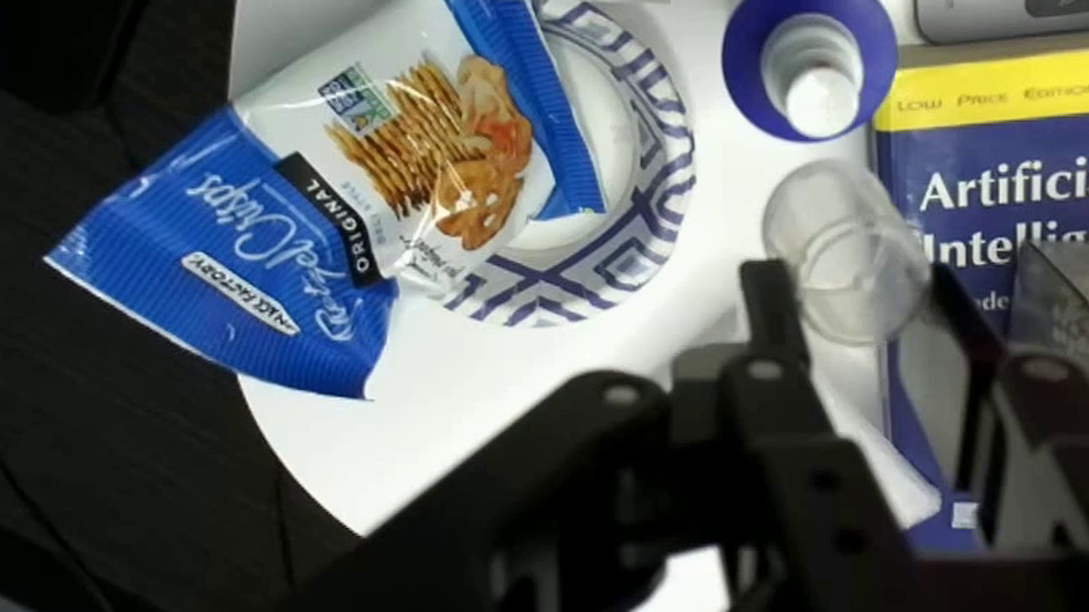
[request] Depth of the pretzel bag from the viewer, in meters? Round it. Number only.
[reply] 0.37
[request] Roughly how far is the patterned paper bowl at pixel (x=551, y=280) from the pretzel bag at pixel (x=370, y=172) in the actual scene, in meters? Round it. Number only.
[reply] 0.11
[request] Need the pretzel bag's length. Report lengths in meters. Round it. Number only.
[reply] 0.18
